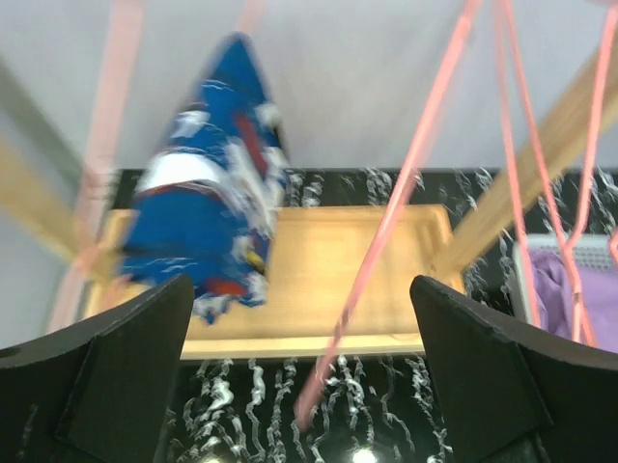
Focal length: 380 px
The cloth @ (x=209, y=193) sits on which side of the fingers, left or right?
left
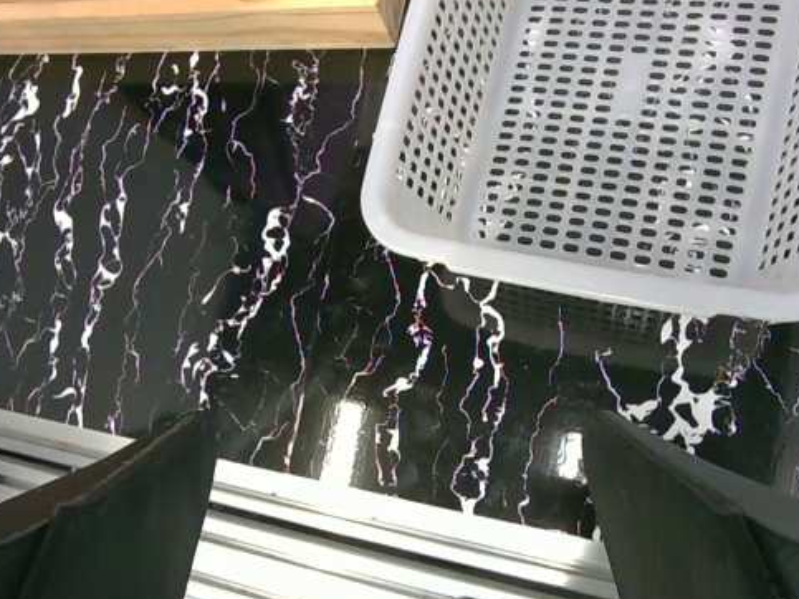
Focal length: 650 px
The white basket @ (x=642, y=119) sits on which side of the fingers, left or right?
right
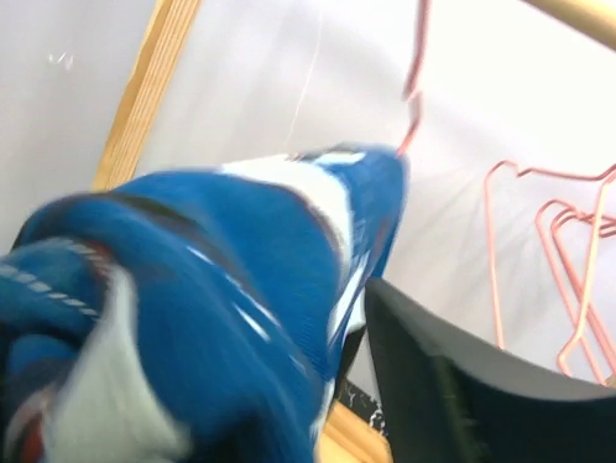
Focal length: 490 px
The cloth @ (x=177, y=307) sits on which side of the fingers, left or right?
left
